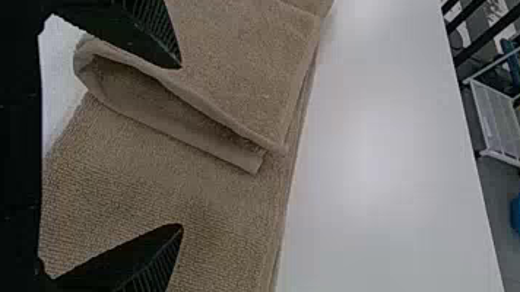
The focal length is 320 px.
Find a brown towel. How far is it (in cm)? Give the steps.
Pixel: (133, 178)
Endpoints: (76, 113), (293, 157)
Apparent size = sqrt((293 - 76)^2 + (157 - 113)^2) = 221 px
Real size: about 16.4 cm
Depth = focal length * real size / apparent size = 320 * 16.4 / 221 = 23.7 cm
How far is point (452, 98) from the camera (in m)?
0.448
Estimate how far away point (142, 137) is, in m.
0.231
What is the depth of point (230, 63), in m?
0.282
